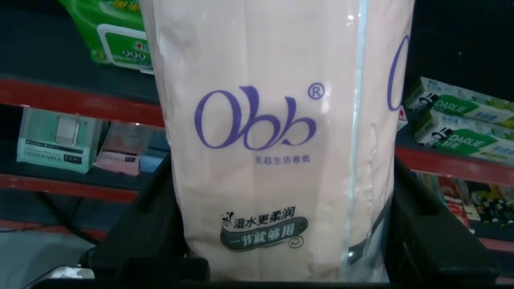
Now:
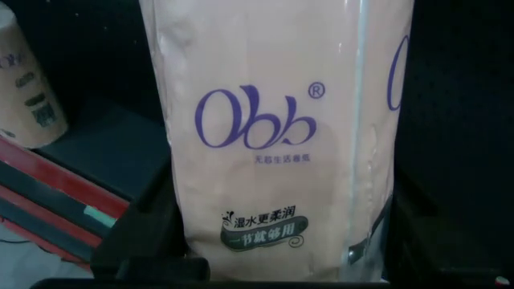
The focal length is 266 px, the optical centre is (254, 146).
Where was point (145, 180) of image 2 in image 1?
[61, 63]
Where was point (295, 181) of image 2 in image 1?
moved
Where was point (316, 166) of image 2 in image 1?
moved
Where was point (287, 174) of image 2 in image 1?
moved
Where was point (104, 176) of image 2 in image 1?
[12, 67]
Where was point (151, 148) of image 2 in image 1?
[59, 38]
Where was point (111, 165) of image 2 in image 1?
[18, 57]
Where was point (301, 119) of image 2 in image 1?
moved
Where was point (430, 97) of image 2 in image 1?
out of view
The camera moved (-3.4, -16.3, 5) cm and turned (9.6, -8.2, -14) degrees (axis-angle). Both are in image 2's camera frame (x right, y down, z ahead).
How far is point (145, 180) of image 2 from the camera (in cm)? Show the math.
Match in image 1: (61, 63)
Lens distortion: small
With the camera's turn undone = (61, 63) rotated by (-9.6, 8.2, 14) degrees = (138, 80)
Disparity in y = 80 − 180 = -100 px
Pixels from centre = 80 − 146 = -66 px
Depth = (focal length × move down − pixels from centre × move ahead) / disparity = (266 × (-16.3) − (-66) × 5) / (-100) = (-4335.8 − (-330)) / (-100) = -4005.8 / (-100) = 40.1 cm
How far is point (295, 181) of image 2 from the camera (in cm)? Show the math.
Match in image 1: it moved, so can't triangulate
Depth ≈ 7.5 cm
